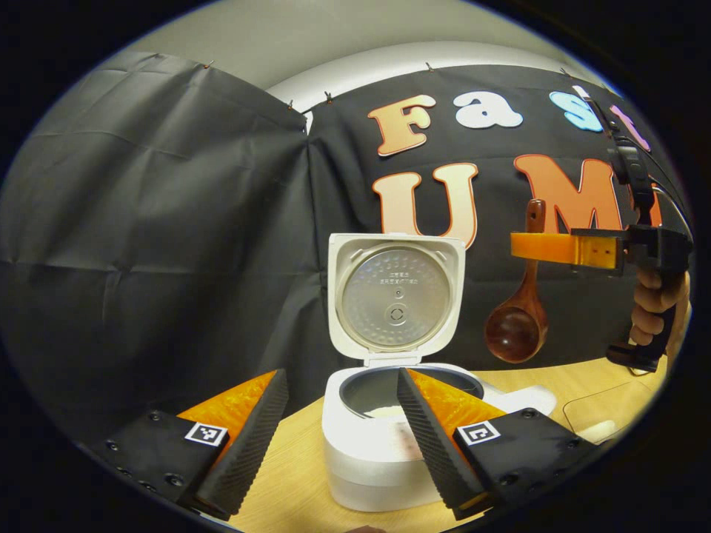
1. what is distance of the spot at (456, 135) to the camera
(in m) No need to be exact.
0.63 m
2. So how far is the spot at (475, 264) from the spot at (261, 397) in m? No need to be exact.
0.67 m
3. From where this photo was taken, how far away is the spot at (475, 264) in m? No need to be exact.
0.63 m
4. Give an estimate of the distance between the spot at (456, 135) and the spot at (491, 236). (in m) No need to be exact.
0.40 m
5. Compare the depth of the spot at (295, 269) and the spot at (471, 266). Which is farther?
The spot at (295, 269)
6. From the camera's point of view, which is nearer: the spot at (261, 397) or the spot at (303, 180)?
The spot at (261, 397)
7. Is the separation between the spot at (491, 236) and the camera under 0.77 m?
Yes
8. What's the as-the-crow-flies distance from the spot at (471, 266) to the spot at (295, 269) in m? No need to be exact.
0.59 m
